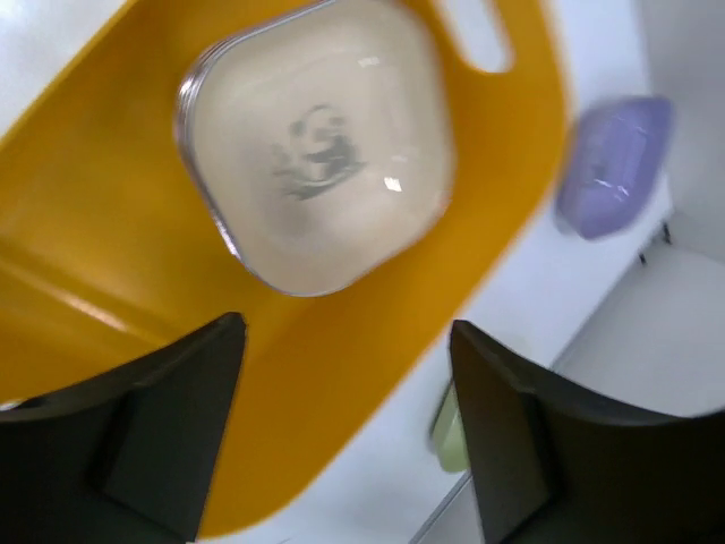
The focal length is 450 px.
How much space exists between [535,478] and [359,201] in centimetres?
23.8

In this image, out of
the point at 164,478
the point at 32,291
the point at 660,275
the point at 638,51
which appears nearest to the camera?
the point at 164,478

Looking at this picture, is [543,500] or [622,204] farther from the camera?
[622,204]

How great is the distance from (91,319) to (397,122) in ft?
0.729

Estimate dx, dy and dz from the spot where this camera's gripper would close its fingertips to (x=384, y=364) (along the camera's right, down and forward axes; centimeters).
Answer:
(1.9, 3.6, 11.8)

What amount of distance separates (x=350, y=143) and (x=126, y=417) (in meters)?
0.233

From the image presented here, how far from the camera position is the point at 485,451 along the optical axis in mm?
106

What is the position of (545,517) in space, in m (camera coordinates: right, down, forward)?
(0.031, 0.041, 0.074)

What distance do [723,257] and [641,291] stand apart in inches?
4.35

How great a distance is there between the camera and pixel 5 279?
0.768ft

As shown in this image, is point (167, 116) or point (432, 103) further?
point (432, 103)

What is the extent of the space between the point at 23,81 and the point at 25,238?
7.8 cm

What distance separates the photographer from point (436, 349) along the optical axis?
0.461 metres

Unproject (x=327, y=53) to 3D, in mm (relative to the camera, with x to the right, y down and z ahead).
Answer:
(-19, -122, 244)

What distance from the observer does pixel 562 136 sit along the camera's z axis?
253 millimetres

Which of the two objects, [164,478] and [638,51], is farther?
[638,51]

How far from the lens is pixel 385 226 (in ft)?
0.954

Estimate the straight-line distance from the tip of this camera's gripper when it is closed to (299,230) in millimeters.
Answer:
143

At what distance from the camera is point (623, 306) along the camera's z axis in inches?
26.92

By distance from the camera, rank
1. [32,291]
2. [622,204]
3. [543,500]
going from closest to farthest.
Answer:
[543,500] → [32,291] → [622,204]

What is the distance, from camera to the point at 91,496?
0.226 ft

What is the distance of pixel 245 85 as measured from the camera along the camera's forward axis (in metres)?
0.227

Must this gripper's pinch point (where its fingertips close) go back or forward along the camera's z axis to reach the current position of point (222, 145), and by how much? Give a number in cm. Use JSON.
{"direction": "forward", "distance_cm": 8.4}

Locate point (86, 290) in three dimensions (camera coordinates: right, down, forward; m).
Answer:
(-0.162, 0.009, 0.259)

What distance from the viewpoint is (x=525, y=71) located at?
0.242 metres

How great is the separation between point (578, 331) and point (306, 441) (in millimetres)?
485

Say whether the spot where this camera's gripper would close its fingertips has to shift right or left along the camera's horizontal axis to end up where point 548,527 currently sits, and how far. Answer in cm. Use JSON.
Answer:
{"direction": "right", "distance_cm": 3.8}
